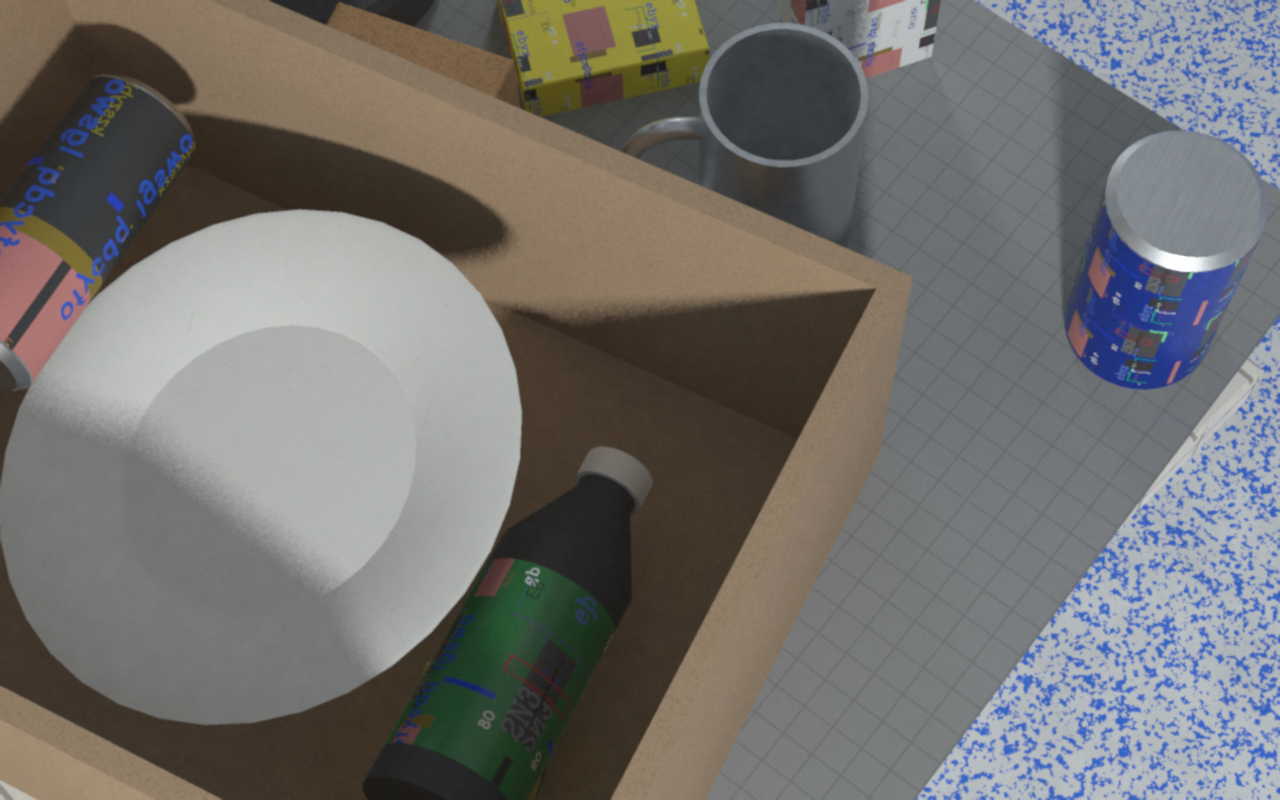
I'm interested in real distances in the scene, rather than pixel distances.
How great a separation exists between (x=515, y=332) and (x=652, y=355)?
6.9cm

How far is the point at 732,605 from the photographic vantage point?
0.81 m

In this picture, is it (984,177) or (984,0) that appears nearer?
(984,177)

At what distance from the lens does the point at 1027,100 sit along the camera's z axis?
3.599ft

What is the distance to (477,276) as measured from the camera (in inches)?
40.81

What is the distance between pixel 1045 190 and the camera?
42.37 inches

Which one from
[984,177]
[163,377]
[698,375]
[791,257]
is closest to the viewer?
[791,257]

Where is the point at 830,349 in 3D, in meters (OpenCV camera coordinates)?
(0.077, -0.020, 0.929)

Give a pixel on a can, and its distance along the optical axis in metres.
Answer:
(1163, 258), 0.925 metres

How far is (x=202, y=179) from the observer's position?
1084mm

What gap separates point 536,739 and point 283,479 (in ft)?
0.48

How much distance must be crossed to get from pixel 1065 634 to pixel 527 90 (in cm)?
102.4

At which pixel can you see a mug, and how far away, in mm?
[781,119], 1050 mm

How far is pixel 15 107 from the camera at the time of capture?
99.1cm

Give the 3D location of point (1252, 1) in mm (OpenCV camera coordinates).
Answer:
(589, -383, 2208)

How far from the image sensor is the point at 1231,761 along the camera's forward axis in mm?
1897

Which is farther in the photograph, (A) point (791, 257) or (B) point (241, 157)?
(B) point (241, 157)

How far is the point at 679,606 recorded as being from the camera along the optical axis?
990 mm

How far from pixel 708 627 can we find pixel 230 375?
24.8 centimetres
